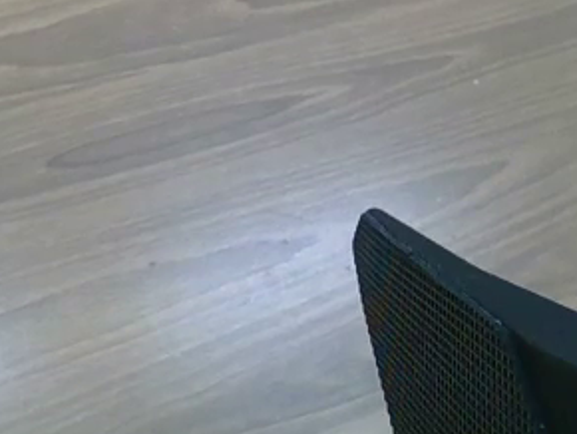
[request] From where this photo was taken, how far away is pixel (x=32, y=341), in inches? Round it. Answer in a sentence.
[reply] In this image, the depth of pixel (x=32, y=341) is roughly 15 inches.
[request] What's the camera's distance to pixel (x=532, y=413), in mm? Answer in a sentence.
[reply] Along the camera's viewing axis, pixel (x=532, y=413) is 87 millimetres out.
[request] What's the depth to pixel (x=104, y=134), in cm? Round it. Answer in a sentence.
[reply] From where the picture was taken, pixel (x=104, y=134) is about 42 centimetres away.
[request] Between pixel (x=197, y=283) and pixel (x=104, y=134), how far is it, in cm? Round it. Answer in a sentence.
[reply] The distance separating pixel (x=104, y=134) and pixel (x=197, y=283) is roughly 10 centimetres.
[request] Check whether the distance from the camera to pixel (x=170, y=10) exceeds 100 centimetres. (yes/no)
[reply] No.
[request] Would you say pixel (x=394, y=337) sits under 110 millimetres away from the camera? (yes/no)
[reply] No.
